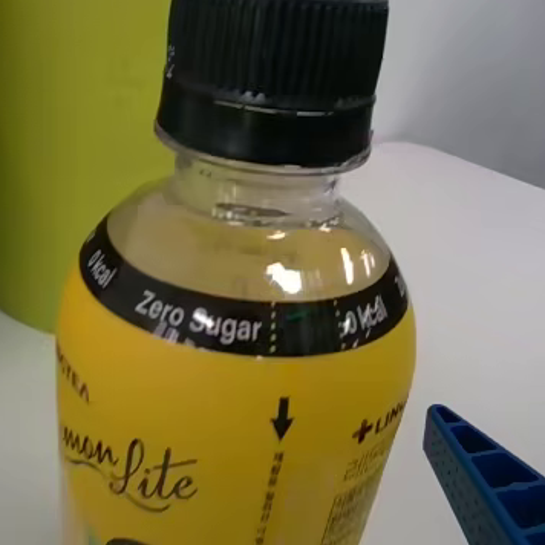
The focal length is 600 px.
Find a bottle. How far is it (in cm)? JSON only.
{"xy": [234, 378], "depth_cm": 8.0}
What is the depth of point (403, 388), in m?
0.09
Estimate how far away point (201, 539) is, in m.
0.09
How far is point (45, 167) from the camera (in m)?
0.29
